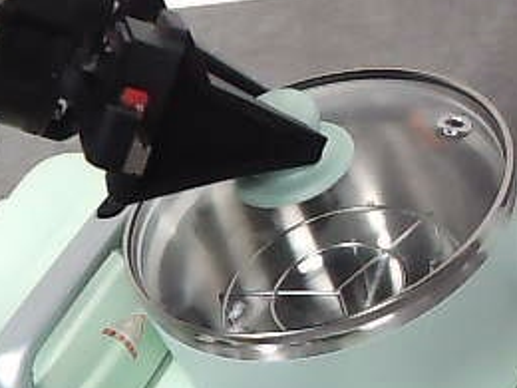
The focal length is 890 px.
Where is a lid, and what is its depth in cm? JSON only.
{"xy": [245, 279], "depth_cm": 37.6}
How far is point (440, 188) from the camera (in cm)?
36.0
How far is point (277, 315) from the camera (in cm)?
36.4
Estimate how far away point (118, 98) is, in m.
0.313
